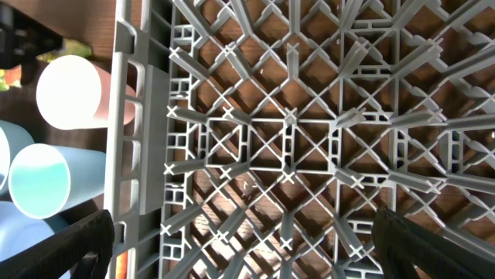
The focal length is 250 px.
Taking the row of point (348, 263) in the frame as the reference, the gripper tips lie above it.
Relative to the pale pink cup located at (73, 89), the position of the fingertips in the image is lower.
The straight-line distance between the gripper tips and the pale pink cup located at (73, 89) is 254 mm.
